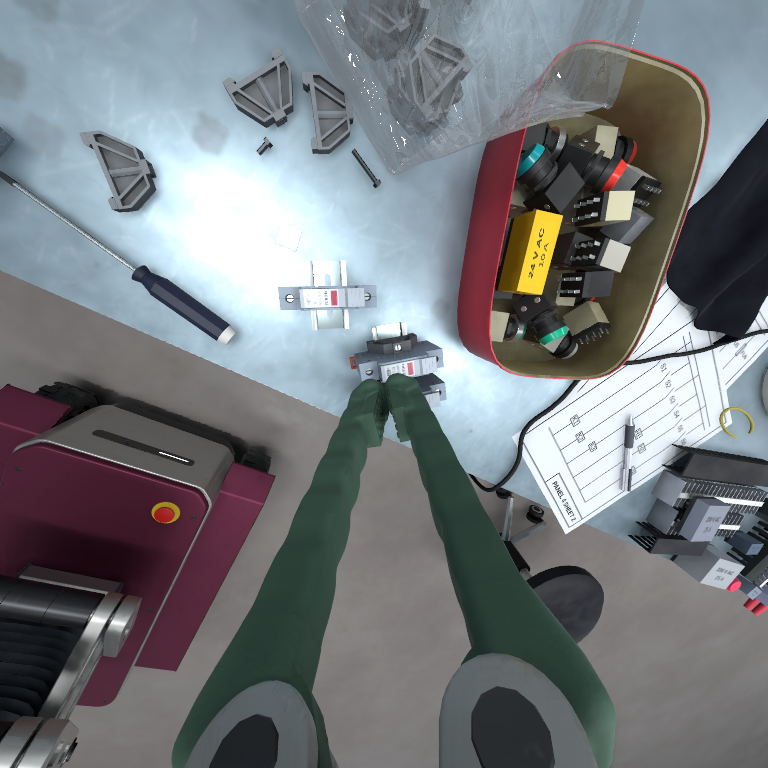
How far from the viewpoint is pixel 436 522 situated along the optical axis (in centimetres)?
8.3

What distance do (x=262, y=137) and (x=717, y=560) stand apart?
2.635ft

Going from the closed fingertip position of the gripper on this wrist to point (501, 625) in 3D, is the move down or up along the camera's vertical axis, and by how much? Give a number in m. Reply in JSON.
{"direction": "down", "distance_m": 0.032}

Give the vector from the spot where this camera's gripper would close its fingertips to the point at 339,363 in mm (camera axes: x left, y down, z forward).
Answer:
(48, -29, 138)

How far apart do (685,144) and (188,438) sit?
89.5 centimetres

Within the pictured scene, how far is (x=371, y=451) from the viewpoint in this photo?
92.0cm

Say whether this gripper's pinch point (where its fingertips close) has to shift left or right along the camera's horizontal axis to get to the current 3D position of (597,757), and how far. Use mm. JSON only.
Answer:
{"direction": "right", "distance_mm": 27}

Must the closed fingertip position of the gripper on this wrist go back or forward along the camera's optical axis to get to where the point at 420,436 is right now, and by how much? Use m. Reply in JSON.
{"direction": "back", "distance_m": 0.061}

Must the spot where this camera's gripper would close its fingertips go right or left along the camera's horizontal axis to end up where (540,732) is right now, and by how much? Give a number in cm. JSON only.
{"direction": "right", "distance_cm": 1.7}

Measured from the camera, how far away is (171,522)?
582mm

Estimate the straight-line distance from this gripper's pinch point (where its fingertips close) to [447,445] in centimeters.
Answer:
7.5

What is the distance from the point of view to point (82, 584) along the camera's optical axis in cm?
55.7

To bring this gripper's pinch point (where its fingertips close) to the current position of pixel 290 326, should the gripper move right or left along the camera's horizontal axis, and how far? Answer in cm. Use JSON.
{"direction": "left", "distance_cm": 9.2}

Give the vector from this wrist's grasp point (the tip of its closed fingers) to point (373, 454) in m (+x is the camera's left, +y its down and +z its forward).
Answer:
(0.034, 0.209, 0.751)

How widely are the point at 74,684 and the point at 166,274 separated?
615mm

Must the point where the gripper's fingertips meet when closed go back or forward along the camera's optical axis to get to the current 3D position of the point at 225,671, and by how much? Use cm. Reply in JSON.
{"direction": "back", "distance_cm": 12.1}

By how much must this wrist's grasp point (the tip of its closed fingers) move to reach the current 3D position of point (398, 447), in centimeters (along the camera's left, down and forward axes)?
(-4.3, 18.9, 76.0)

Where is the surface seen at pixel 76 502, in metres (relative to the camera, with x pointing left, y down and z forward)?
(0.549, 0.212, 0.536)

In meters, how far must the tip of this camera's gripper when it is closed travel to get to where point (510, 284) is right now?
0.162

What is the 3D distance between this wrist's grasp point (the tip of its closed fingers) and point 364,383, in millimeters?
18
